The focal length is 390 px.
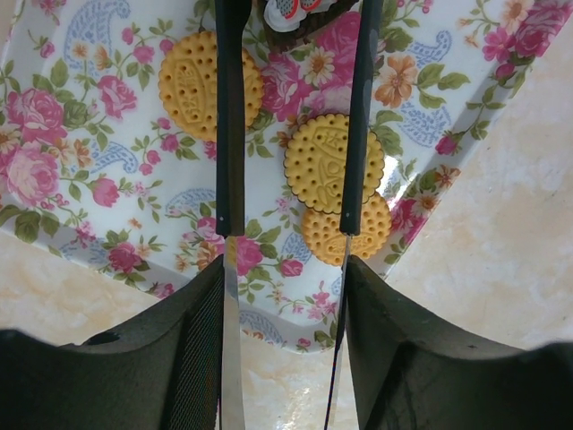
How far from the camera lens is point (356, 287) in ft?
0.389

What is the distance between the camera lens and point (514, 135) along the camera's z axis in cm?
20.9

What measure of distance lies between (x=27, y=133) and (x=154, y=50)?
0.078 metres

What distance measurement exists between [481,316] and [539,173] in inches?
3.84

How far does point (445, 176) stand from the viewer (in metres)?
0.200

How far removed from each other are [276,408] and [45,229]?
187mm

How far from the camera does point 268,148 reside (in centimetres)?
19.9

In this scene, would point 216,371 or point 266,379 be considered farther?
point 266,379

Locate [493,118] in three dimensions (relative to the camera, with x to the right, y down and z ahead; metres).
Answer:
(0.101, -0.047, 0.188)

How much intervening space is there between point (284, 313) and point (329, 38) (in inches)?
6.13

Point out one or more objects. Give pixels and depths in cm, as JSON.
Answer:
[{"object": "orange tart", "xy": [333, 162], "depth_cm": 19.1}, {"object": "floral mat", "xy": [54, 134], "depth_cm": 19.2}]

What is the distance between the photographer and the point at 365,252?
0.214 m

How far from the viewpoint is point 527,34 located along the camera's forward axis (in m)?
0.184

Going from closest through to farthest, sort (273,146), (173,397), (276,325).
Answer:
(173,397) → (273,146) → (276,325)

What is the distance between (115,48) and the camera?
0.179 meters

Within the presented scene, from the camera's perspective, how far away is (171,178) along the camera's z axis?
0.202 meters

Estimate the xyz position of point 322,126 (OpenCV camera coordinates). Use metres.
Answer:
(0.018, -0.043, 0.189)

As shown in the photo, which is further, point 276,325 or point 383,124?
point 276,325
